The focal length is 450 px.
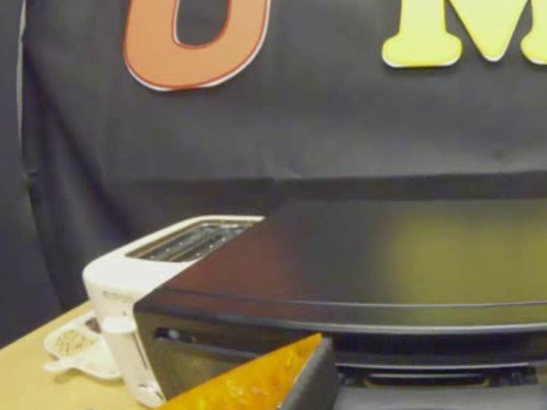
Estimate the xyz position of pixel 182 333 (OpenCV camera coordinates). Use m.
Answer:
(-0.046, 0.065, 0.198)

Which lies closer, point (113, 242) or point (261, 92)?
point (261, 92)

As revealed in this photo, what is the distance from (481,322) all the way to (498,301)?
19 millimetres

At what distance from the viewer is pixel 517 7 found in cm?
53.5

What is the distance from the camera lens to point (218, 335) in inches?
7.35

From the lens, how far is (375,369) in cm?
15.5

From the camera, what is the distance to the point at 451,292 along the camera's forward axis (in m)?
0.177

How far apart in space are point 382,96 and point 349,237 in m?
0.395

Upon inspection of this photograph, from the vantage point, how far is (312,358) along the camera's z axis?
0.135 meters

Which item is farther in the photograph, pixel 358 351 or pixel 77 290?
pixel 77 290

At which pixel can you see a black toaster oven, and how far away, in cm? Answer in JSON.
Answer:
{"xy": [462, 267], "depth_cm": 20.0}

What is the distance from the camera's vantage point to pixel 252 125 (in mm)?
662

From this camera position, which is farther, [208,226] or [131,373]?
[208,226]

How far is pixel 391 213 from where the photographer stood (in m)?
0.315

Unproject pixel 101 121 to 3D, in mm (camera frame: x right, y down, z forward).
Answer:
(-320, -156, 757)

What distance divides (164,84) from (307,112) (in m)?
0.256

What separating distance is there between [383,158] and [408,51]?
0.183 meters

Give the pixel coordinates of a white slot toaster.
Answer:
(152, 281)

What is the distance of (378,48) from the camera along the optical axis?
1.976 feet
